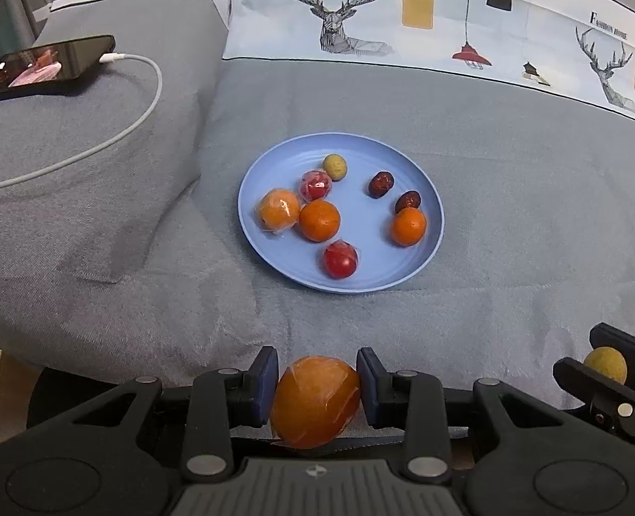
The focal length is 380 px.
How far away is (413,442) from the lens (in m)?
0.067

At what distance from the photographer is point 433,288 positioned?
1.099ft

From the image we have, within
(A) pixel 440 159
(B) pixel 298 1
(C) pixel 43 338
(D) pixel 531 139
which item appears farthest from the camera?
(B) pixel 298 1

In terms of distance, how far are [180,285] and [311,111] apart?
300mm

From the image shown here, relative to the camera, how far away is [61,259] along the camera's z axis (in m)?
0.186

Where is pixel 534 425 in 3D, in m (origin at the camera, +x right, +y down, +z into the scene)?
(0.054, 0.041, 0.075)

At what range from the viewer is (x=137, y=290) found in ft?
0.766

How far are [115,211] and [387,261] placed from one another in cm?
23.5

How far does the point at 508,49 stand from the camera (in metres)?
0.583

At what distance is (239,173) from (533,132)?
0.434 metres

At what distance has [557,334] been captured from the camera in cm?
31.3

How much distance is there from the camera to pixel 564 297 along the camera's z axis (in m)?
0.335

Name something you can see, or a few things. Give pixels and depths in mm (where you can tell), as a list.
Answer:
- blue plate (280, 256): 338 mm
- phone (40, 69): 230 mm
- grey pillow (78, 190): 208 mm
- white charging cable (160, 82)
- small yellow-green fruit (334, 166): 382 mm

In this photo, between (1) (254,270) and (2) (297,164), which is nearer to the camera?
(1) (254,270)

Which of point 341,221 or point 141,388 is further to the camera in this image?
point 341,221

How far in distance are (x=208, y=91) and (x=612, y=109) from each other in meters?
0.766

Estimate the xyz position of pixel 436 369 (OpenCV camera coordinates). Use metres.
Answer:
(0.101, 0.094, 0.297)

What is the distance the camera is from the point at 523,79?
56.1cm
